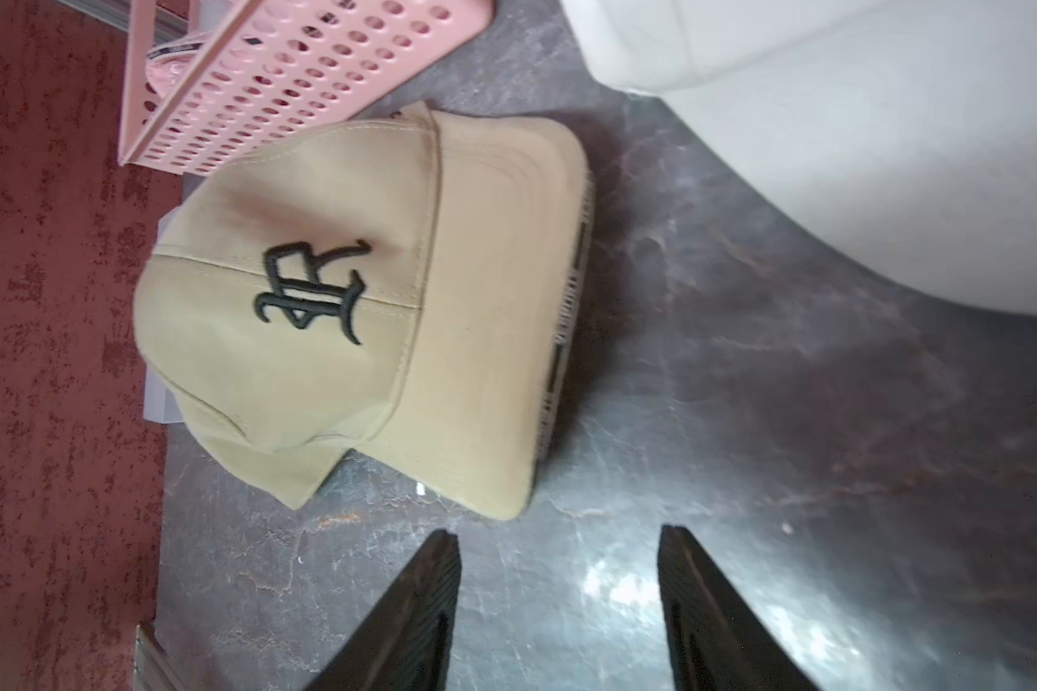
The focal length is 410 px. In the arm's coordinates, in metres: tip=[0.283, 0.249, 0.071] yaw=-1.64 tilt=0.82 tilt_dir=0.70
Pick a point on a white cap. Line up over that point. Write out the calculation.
White cap: at (890, 125)
Where the gripper would land: (656, 489)
Gap right in the picture ≈ 0.067 m
Gap up in the picture ≈ 0.098 m
Picture right, in the arm's axes = (cos(yaw), sin(yaw)) = (cos(-1.64), sin(-1.64)) = (-0.069, -0.998)
Picture up, in the arm's axes = (-sin(yaw), cos(yaw)) = (0.998, -0.069)
Move = gap right × picture right + gap up × picture up = 0.067 × (-0.069, -0.998) + 0.098 × (0.998, -0.069) = (0.093, -0.074) m
New position = tip + move = (0.283, 0.249) + (0.093, -0.074) = (0.376, 0.175) m
Distance to move = √(0.093² + (-0.074)²) = 0.119 m
Lined up to begin with (within 0.02 m)? 0.119 ≥ 0.02, so no
